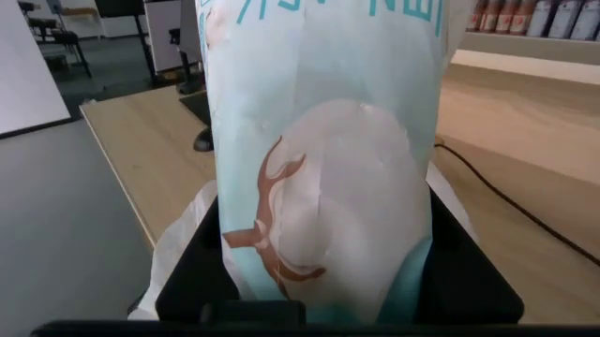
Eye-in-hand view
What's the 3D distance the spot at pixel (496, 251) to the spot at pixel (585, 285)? 8.9 centimetres
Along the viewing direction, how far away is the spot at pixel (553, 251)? 38.8 centimetres
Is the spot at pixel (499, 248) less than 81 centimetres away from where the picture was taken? yep
